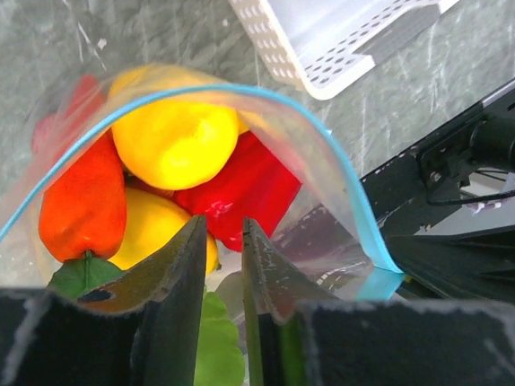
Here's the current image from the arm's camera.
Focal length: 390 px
[INFO] the red pepper at 253,189 horizontal side vs hand: Right.
[INFO] fingertip advance needed to reach the red pepper at 253,189: 7.7 cm.
[INFO] the white basket at 332,13 lateral side relative to the gripper: Right.
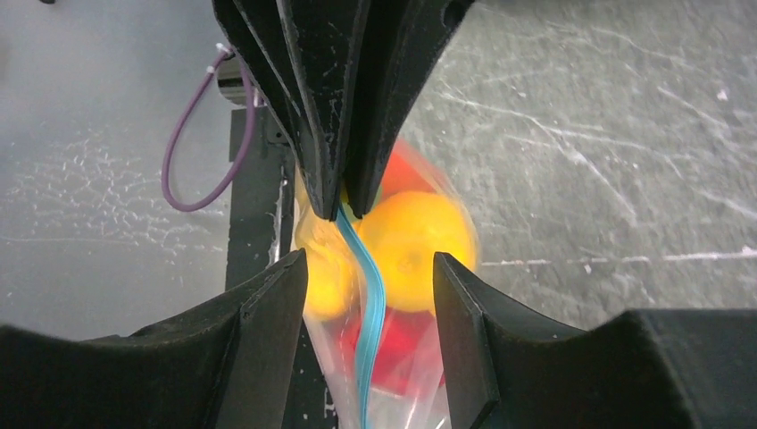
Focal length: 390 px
[INFO] the round yellow-orange fruit at 416,225 horizontal side vs hand: Right.
[INFO] fingertip advance needed to reach the round yellow-orange fruit at 416,225: 6.0 cm.
